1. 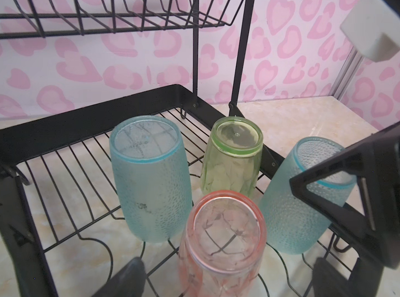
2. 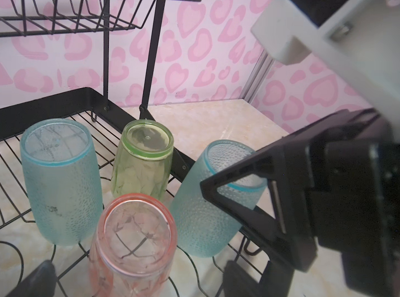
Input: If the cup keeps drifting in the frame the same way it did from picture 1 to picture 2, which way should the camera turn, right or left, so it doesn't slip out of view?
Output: left
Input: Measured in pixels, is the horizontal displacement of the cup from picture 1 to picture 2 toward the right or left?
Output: left
